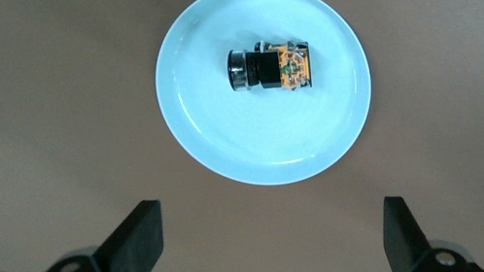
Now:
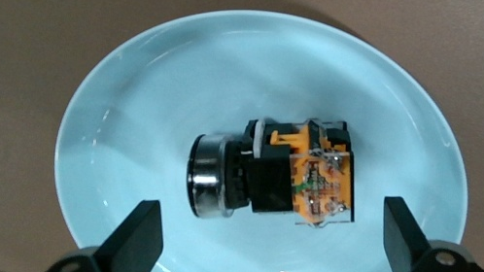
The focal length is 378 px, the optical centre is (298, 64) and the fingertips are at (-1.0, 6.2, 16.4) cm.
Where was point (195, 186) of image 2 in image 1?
[232, 72]
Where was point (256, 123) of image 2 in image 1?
[260, 43]
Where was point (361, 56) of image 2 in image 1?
[312, 5]
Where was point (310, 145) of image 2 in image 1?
[288, 48]
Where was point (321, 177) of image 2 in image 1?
[293, 62]
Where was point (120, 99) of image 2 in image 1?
[191, 32]
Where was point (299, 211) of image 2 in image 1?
[284, 82]
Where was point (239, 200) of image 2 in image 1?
[254, 81]
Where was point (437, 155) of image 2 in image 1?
[353, 54]
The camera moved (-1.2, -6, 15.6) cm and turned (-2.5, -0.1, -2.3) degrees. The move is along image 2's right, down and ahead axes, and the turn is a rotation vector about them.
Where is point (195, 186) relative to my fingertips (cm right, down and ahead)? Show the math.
Same point in image 1: (232, 72)
Lens distortion: small
With the camera's turn undone = (232, 72) rotated by (2.5, 0.1, 2.3) degrees = (233, 53)
Disparity in y = 53 − 186 = -133 px
Pixels from centre = 53 − 64 = -11 px
Depth = (focal length × move down − pixels from centre × move ahead) / disparity = (378 × (-6) − (-11) × 15.6) / (-133) = (-2268 − (-171.6)) / (-133) = -2096.4 / (-133) = 15.8 cm
Right of the camera = (x − centre x) × depth / focal length = (195 − 298) × 15.8 / 378 = -4.3 cm
Down from the camera = (y − centre y) × depth / focal length = (186 − 64) × 15.8 / 378 = 5.1 cm
From the fingertips = (right, down, depth) − fingertips = (-4.3, 5.1, 15.8) − (-1.0, 6.2, 16.4) = (-3.3, -1.1, -0.6) cm
Between the fingers? maybe
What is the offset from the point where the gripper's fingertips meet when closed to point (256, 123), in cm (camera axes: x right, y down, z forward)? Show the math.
Same point in image 1: (260, 43)
Lens distortion: small
With the camera's turn undone = (260, 43) rotated by (2.5, 0.1, 2.3) degrees = (262, 25)
Disparity in y = 25 − 123 = -98 px
Pixels from centre = 25 − 64 = -39 px
Depth = (focal length × move down − pixels from centre × move ahead) / disparity = (378 × (-6) − (-39) × 15.6) / (-98) = (-2268 − (-608.4)) / (-98) = -1659.6 / (-98) = 16.9 cm
Right of the camera = (x − centre x) × depth / focal length = (256 − 298) × 16.9 / 378 = -1.9 cm
Down from the camera = (y − centre y) × depth / focal length = (123 − 64) × 16.9 / 378 = 2.6 cm
From the fingertips = (right, down, depth) − fingertips = (-1.9, 2.6, 16.9) − (-1.0, 6.2, 16.4) = (-0.9, -3.6, 0.5) cm
Between the fingers? no
